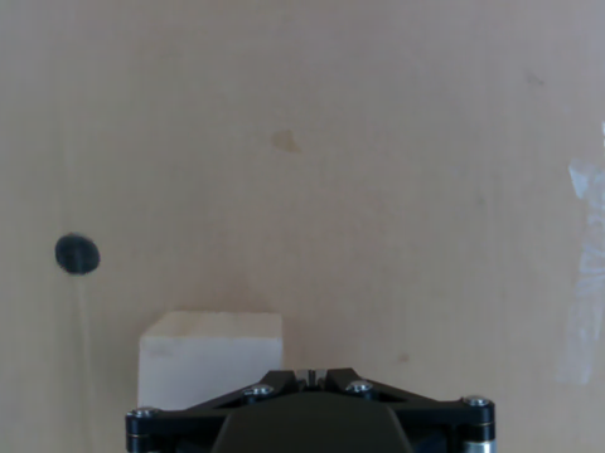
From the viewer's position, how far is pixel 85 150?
29.6 cm

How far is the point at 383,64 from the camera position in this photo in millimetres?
304

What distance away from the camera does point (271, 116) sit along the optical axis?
0.987 feet

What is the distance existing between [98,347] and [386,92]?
202 mm

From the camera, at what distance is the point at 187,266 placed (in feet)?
0.984

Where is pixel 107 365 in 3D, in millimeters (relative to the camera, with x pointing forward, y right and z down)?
(299, -102, 73)

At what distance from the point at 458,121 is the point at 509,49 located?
0.048m

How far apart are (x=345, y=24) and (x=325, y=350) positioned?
0.174 metres

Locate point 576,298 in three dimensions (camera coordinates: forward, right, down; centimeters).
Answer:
(31.0, 15.0, 4.0)

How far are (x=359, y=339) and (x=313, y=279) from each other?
0.134ft

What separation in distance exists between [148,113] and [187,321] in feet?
0.364

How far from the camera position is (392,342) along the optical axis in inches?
12.04

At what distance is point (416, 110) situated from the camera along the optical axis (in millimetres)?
305

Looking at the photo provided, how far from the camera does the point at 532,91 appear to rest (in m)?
0.308

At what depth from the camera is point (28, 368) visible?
0.297 m

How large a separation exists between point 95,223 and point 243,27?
12.8 cm

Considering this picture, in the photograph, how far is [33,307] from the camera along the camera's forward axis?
0.974 feet

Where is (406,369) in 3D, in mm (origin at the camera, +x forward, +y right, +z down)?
(306, 56, 77)
